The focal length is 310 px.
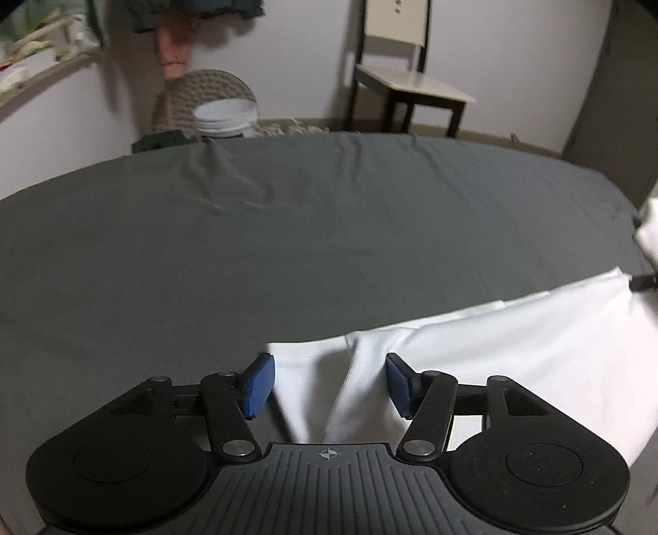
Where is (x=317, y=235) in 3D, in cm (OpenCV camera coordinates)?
(-0.6, -4.5, 25.2)

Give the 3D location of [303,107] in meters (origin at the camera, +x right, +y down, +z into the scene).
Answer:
(-0.109, -0.920, 1.379)

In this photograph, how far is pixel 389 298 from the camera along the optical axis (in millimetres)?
219

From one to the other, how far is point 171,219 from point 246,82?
132.6cm

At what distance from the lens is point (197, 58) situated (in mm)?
1015

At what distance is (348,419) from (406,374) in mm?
37

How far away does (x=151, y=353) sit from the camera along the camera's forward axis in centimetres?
17.2

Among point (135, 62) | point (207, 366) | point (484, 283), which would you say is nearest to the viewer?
point (207, 366)

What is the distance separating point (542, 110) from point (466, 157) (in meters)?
1.999

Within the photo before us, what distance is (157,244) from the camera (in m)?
0.232

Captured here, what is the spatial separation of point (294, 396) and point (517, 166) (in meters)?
0.522

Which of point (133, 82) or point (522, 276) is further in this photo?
point (133, 82)

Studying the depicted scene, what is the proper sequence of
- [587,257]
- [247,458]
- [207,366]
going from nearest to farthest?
[247,458]
[207,366]
[587,257]

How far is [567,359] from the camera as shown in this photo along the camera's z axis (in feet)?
0.586

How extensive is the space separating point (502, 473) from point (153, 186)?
0.354 meters

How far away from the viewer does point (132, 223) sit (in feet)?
0.809

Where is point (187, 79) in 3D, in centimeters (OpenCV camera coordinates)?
(-60.6, -93.0, 104.7)

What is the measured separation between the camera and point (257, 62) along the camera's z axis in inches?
44.38

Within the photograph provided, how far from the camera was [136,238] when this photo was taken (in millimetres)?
235

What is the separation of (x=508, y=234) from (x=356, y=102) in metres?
1.358

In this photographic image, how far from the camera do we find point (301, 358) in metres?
0.162

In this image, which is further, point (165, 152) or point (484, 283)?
point (165, 152)

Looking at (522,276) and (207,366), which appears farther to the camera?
(522,276)
